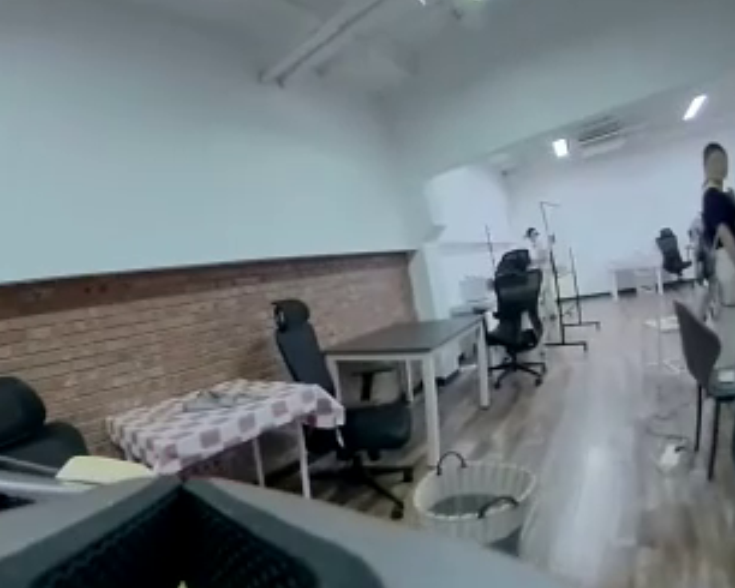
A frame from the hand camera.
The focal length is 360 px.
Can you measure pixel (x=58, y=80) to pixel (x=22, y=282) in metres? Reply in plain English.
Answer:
The actual distance between pixel (x=58, y=80) and pixel (x=22, y=282) is close to 1.01 metres.
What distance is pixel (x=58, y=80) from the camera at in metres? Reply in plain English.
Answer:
Along the camera's viewing axis, pixel (x=58, y=80) is 1.11 metres out.
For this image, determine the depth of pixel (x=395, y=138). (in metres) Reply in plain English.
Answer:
Pixel (x=395, y=138) is at a depth of 3.90 metres.
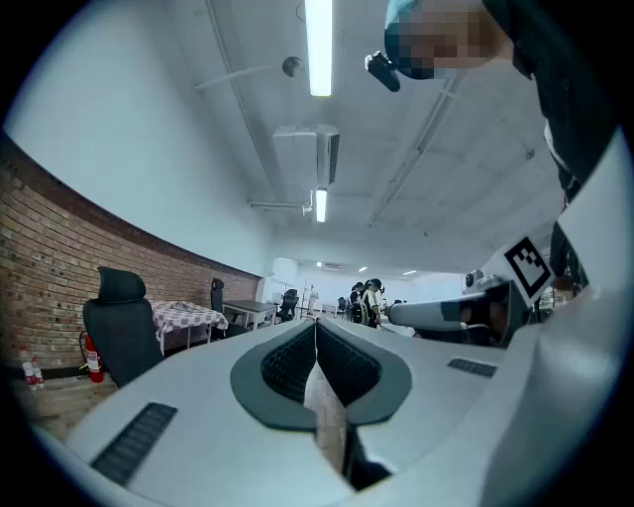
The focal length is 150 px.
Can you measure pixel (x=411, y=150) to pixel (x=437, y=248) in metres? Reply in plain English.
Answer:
The actual distance between pixel (x=411, y=150) and pixel (x=437, y=248) is close to 3.81 metres.
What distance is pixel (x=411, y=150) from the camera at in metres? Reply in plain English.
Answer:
Along the camera's viewing axis, pixel (x=411, y=150) is 1.82 metres out.
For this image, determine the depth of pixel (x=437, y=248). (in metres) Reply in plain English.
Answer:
Pixel (x=437, y=248) is at a depth of 4.16 metres.
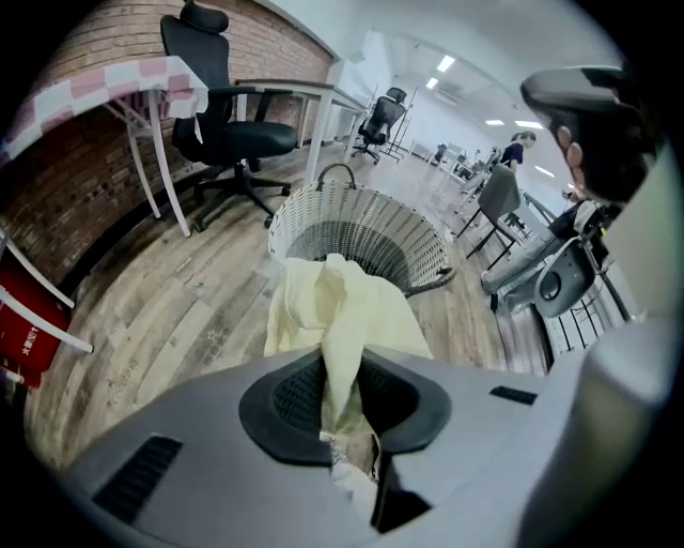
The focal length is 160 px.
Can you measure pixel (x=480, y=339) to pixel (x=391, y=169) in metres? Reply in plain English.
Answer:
The actual distance between pixel (x=480, y=339) and pixel (x=391, y=169) is close to 2.68 metres.
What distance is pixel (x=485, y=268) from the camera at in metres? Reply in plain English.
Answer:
Along the camera's viewing axis, pixel (x=485, y=268) is 1.27 metres out.
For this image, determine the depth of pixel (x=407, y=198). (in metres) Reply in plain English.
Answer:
Pixel (x=407, y=198) is at a depth of 1.69 metres.
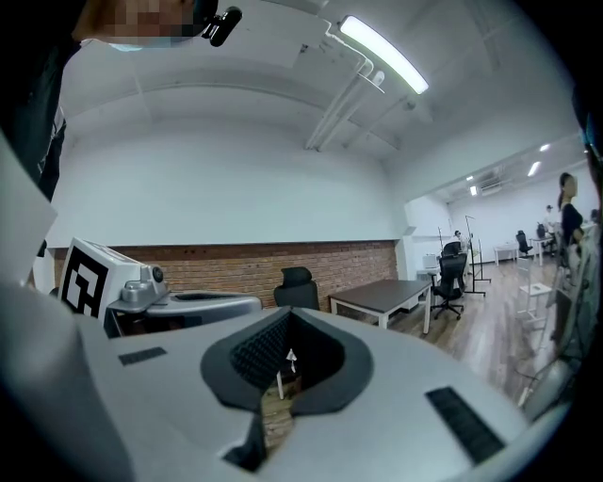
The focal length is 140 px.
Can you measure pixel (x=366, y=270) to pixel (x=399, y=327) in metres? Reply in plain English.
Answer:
The actual distance between pixel (x=366, y=270) and pixel (x=399, y=327) is close to 1.06 metres.
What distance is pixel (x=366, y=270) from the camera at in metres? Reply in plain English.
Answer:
Along the camera's viewing axis, pixel (x=366, y=270) is 1.98 metres out.
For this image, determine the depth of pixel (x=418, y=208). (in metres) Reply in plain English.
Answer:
Pixel (x=418, y=208) is at a depth of 2.82 metres.
